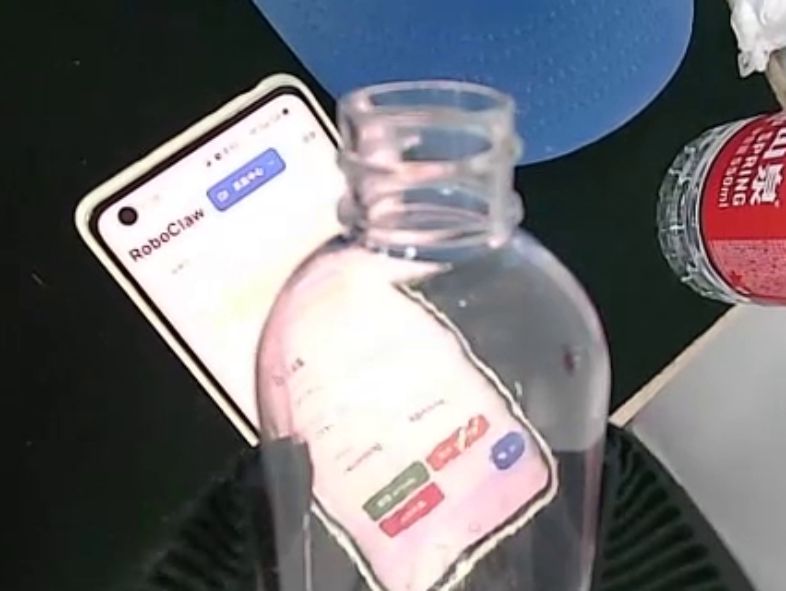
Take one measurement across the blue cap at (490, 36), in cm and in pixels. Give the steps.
Physical span ≈ 12.6 cm
Endpoints: (279, 36), (690, 36)
Span in the image = 690 - 279 = 411 px
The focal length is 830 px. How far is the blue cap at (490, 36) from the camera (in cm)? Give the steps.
Depth = focal length · physical span / span in the image = 830 · 12.6 / 411 = 25.4 cm
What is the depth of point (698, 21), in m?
0.29
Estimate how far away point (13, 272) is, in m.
0.23
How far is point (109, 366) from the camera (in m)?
0.24
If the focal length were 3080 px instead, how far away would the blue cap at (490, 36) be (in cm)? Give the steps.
Depth = focal length · physical span / span in the image = 3080 · 12.6 / 411 = 94.4 cm
